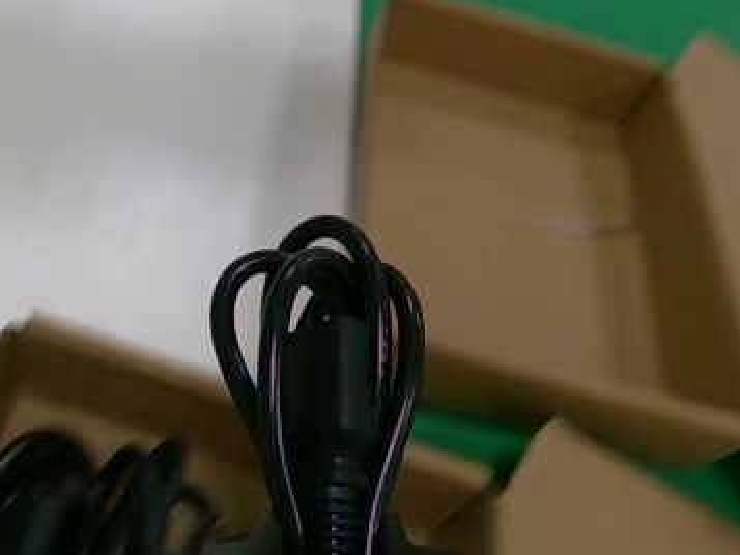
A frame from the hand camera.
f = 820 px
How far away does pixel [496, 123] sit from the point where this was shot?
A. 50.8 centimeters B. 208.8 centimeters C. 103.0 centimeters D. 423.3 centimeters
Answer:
A
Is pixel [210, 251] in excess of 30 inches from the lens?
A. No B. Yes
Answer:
A
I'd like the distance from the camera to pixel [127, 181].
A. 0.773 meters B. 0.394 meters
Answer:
B
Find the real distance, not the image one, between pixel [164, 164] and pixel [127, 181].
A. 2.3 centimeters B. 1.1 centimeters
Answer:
A
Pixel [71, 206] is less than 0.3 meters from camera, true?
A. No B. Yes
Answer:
A
